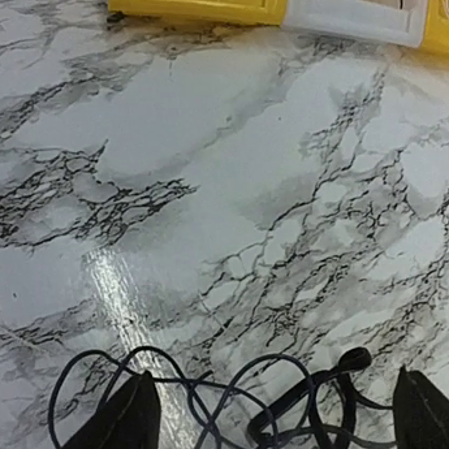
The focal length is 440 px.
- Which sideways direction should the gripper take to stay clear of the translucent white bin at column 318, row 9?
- Left
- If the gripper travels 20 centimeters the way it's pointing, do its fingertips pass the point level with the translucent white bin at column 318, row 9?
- Nope
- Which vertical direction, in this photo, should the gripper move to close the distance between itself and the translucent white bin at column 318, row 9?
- Up
